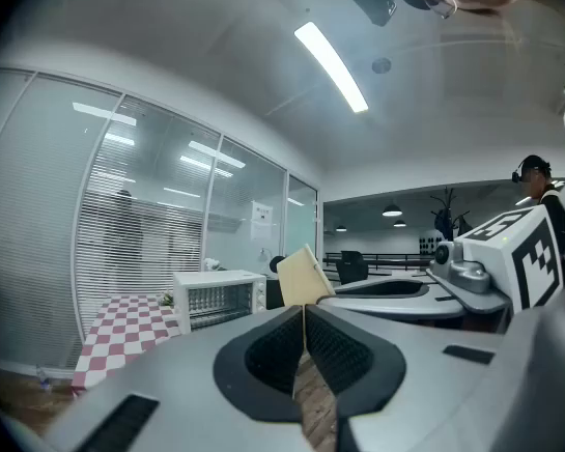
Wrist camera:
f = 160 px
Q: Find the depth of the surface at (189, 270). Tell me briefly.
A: Estimated at 1.27 m.
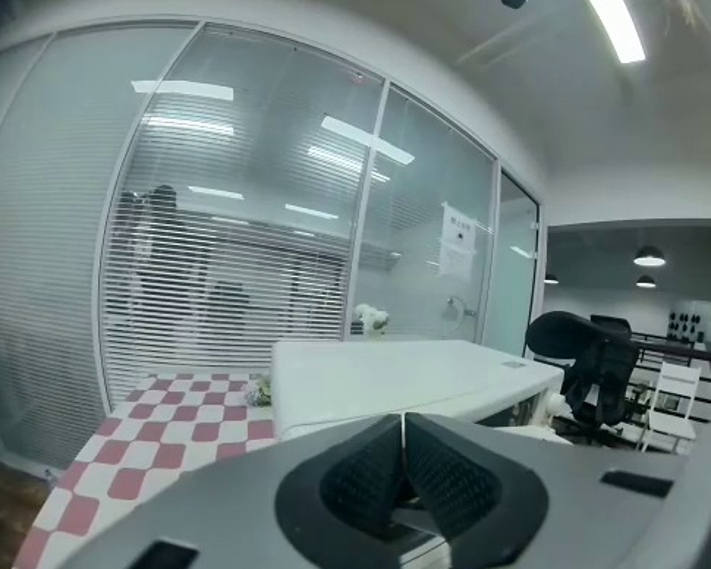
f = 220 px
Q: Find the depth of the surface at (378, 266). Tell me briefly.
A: Estimated at 1.08 m.
